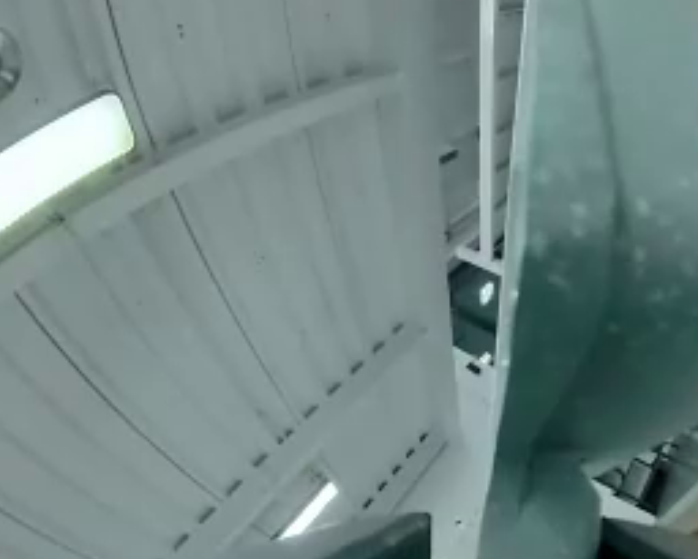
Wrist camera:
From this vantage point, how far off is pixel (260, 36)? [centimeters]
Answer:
178.4 cm
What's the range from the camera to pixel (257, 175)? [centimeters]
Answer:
206.0 cm
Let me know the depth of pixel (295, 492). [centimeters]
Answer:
307.6 cm
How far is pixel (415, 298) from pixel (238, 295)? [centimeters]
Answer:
147.7 cm
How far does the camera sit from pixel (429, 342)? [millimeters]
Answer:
3510 mm
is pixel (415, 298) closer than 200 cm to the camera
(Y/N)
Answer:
N
